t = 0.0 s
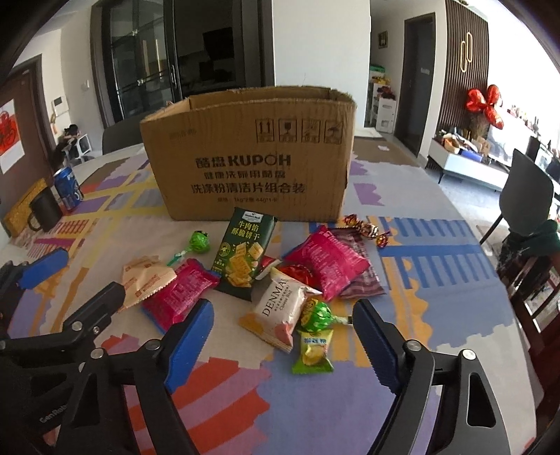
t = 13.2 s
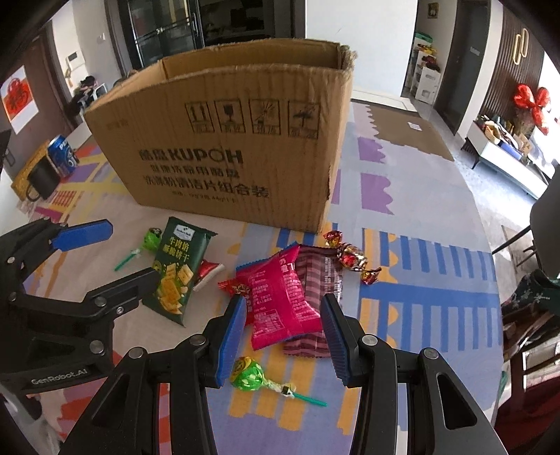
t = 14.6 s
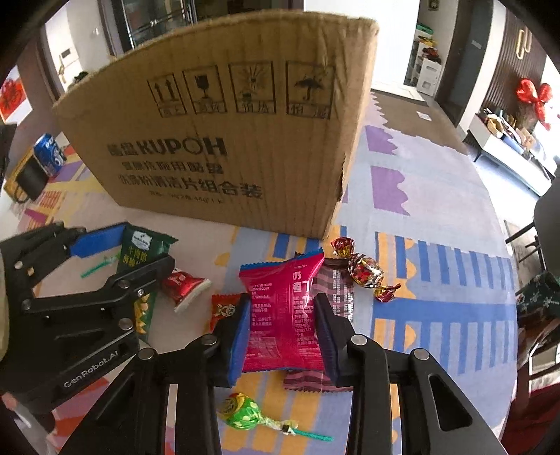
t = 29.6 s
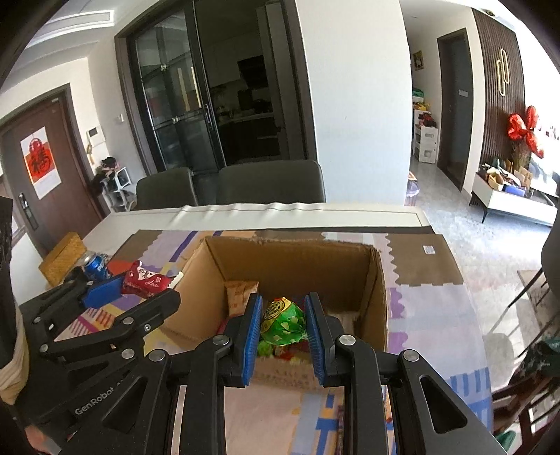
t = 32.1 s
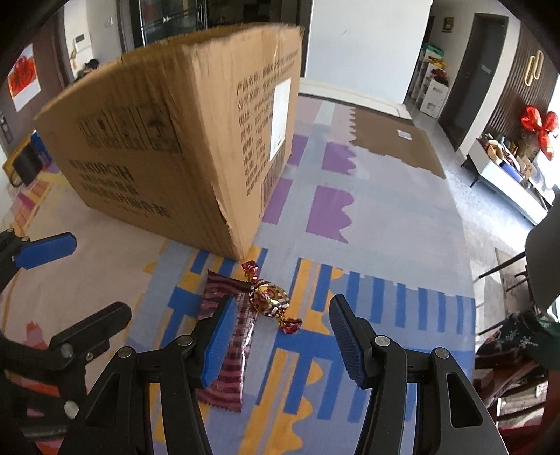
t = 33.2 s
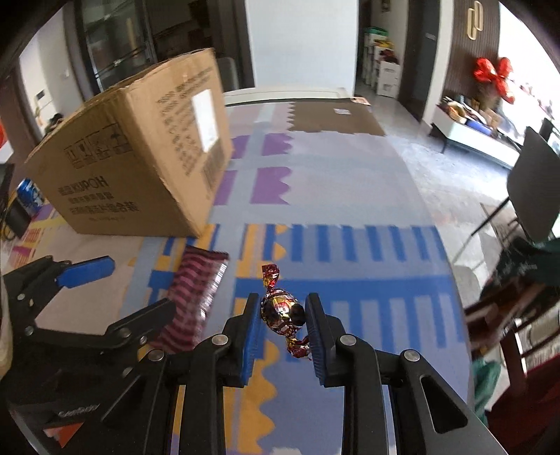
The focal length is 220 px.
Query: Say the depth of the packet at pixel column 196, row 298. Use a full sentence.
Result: The camera is separated from the packet at pixel column 196, row 298 by 15.2 cm.
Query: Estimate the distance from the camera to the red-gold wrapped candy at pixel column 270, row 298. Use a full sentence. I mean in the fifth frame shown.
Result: The red-gold wrapped candy at pixel column 270, row 298 lies at roughly 13.1 cm from the camera.
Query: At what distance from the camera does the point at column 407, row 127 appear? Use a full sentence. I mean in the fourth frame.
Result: The point at column 407, row 127 is at a depth of 97.7 cm.
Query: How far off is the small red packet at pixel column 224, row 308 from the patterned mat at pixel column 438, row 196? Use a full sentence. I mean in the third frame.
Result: The straight-line distance between the patterned mat at pixel column 438, row 196 and the small red packet at pixel column 224, row 308 is 23.5 cm.
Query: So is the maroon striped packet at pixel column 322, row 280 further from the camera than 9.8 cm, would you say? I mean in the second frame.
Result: Yes.
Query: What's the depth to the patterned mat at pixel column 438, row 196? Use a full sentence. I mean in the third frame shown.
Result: The depth of the patterned mat at pixel column 438, row 196 is 18.9 cm.
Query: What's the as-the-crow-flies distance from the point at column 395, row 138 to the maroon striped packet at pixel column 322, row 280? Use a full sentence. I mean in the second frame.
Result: The point at column 395, row 138 and the maroon striped packet at pixel column 322, row 280 sit about 28.7 cm from each other.
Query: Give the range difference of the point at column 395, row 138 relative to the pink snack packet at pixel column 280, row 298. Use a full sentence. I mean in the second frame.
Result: Depth-wise, the point at column 395, row 138 exceeds the pink snack packet at pixel column 280, row 298 by 15.7 cm.
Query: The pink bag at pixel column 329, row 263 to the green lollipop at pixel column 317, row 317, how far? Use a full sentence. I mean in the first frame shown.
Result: Between the pink bag at pixel column 329, row 263 and the green lollipop at pixel column 317, row 317, the distance is 5.2 cm.
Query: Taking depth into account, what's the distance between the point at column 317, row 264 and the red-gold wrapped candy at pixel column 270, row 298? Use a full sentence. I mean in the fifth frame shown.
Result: The vector from the point at column 317, row 264 to the red-gold wrapped candy at pixel column 270, row 298 has a length of 5.6 cm.
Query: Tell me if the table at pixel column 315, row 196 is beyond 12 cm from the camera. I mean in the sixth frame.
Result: Yes.
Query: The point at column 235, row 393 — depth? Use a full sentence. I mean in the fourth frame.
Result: The image puts the point at column 235, row 393 at a depth of 24.8 cm.
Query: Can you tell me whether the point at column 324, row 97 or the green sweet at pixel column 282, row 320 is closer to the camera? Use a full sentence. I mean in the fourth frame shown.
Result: Measured from the camera, the closer of the point at column 324, row 97 and the green sweet at pixel column 282, row 320 is the green sweet at pixel column 282, row 320.
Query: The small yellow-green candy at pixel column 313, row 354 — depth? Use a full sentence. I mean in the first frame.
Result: Seen from the camera, the small yellow-green candy at pixel column 313, row 354 lies at a depth of 14.3 cm.
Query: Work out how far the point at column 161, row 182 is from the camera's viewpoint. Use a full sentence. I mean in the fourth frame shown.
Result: The scene depth at the point at column 161, row 182 is 84.7 cm.
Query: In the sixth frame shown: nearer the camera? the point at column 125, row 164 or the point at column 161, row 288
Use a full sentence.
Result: Comparing the point at column 125, row 164 and the point at column 161, row 288, the smaller distance from the camera belongs to the point at column 125, row 164.
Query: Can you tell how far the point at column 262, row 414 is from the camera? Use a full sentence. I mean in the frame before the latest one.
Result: Relative to the camera, the point at column 262, row 414 sits at a depth of 10.9 cm.
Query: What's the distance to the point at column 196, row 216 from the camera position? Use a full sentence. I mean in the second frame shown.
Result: From the lens, the point at column 196, row 216 is about 21.8 cm away.
